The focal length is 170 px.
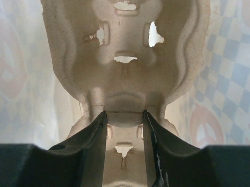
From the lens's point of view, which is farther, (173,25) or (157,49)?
(157,49)

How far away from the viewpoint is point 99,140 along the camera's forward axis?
9.5 cm

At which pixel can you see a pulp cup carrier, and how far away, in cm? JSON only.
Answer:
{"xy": [125, 52], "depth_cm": 15.4}

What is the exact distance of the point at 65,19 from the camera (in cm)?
10.8

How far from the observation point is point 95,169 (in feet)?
0.284

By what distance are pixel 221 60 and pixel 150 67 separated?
185mm

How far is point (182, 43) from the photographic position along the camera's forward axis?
11.3cm

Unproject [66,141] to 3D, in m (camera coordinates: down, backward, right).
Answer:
(0.024, -0.082, -0.028)

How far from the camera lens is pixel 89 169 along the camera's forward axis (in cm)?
7.4

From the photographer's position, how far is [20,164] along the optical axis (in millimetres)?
33

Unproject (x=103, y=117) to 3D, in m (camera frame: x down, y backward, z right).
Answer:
(0.018, -0.128, -0.016)

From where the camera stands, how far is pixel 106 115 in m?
0.136

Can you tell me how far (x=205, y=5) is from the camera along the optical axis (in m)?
0.100

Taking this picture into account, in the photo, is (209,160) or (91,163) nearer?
(209,160)

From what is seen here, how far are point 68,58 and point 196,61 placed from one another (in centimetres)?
9.0

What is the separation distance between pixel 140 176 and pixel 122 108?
8.7 centimetres

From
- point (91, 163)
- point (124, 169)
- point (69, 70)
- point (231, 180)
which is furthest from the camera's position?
point (124, 169)

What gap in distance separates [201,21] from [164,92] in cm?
5.5
